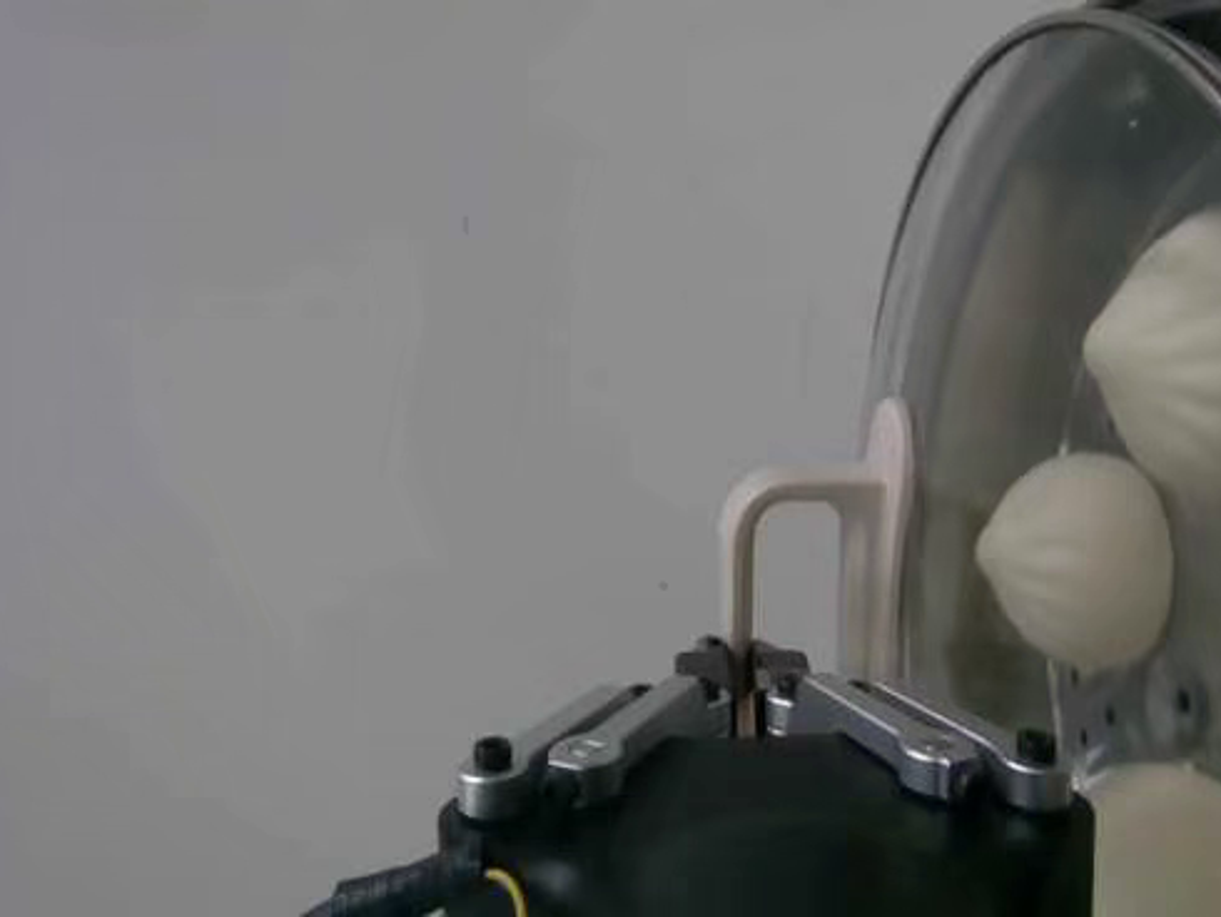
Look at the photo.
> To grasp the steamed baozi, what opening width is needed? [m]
0.061 m.
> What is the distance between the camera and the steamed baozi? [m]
0.272 m.
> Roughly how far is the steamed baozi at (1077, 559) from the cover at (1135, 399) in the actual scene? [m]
0.068 m.
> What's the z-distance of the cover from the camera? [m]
0.225 m.
